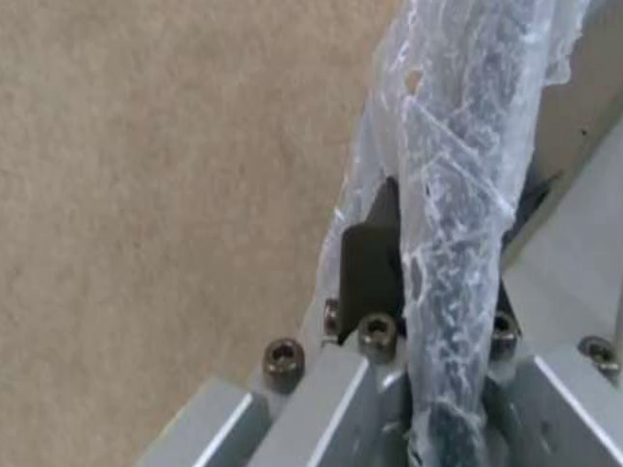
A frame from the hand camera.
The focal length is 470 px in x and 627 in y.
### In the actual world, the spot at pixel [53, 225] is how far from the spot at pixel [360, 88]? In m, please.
around 0.264 m

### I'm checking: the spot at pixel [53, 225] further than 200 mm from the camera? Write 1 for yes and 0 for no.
1

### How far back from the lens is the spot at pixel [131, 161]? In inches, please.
around 15.6 in

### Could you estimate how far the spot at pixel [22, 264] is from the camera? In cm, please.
around 37.6 cm

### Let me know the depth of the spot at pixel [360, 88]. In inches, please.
around 16.7 in

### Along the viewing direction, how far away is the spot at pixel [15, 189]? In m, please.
around 0.386 m

